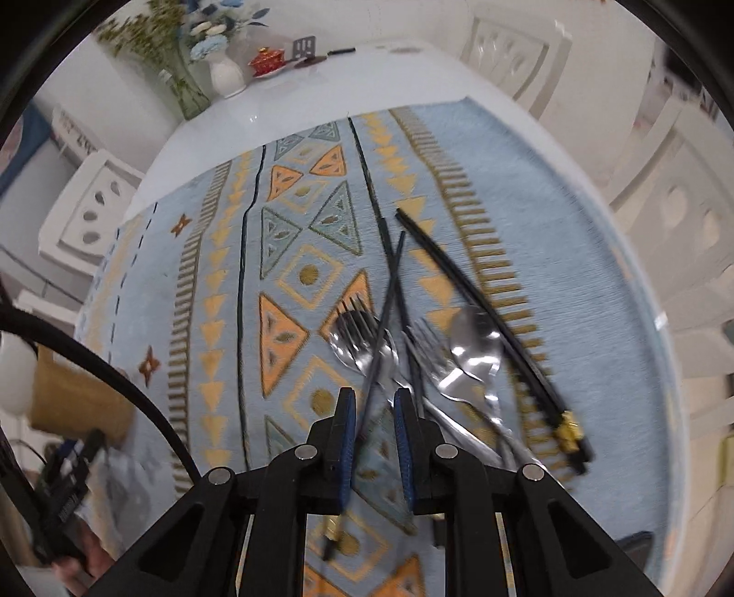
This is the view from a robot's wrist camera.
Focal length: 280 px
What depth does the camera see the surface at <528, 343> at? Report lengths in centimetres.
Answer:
16.8
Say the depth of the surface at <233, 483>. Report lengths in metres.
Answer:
0.063
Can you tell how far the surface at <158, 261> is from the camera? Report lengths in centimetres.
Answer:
28.6
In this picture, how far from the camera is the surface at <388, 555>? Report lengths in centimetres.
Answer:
13.7
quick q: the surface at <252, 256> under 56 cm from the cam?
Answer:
yes
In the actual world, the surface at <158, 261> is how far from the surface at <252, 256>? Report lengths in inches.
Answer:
6.7
